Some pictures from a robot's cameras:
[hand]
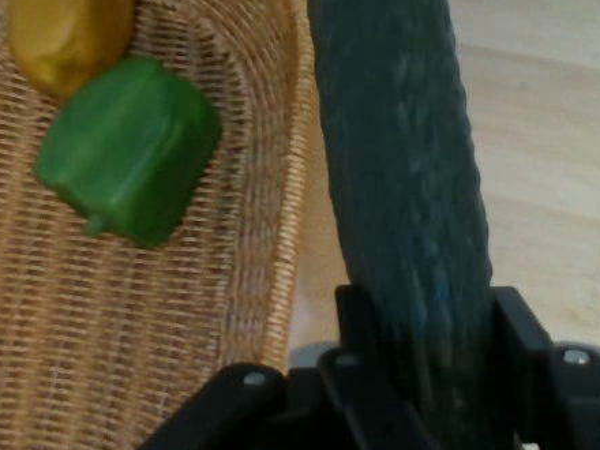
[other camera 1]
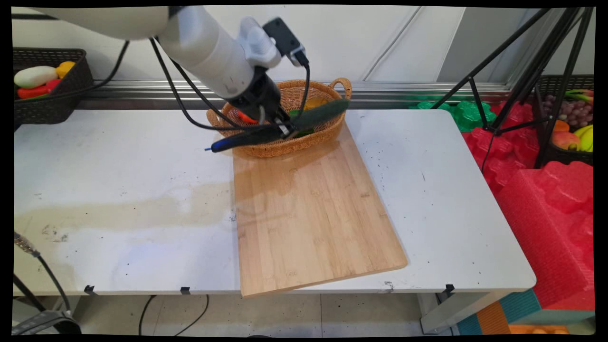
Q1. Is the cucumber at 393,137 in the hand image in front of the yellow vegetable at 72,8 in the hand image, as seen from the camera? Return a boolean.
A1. true

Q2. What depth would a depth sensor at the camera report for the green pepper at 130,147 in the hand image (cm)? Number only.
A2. 36.1

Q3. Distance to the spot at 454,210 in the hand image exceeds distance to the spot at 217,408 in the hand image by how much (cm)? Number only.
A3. 3.8

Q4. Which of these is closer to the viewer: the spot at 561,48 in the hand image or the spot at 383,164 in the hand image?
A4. spot at 383,164 in the hand image

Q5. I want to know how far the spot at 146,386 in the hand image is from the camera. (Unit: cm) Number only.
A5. 39.9

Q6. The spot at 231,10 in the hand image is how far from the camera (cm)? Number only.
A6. 42.9

